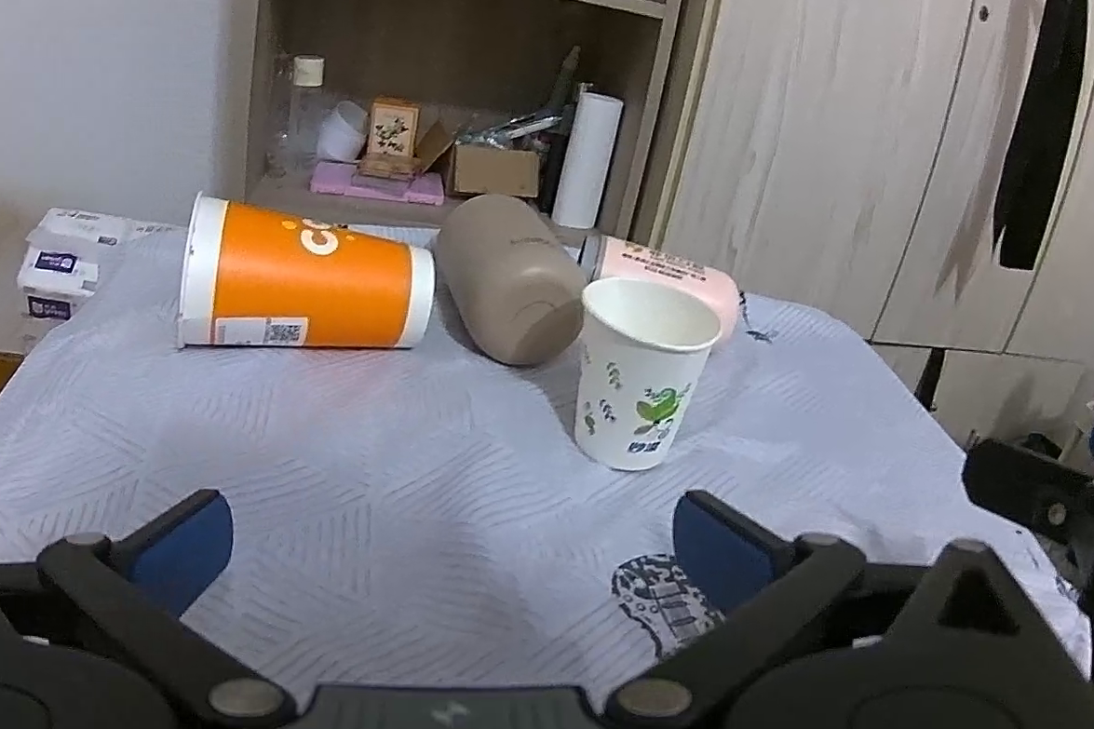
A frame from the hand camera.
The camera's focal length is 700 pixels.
Find which of the taupe bottle at <511, 278> and the pink bottle at <604, 257> lies farther from the camera.

the pink bottle

Edge to edge, how wide is the taupe bottle at <511, 278>?

2.9 inches

How long is the orange paper cup in reality?

5.4 inches

At what distance from the camera does the orange paper cup appear?

14.1 inches

Determine the physical width of the orange paper cup.

2.8 inches

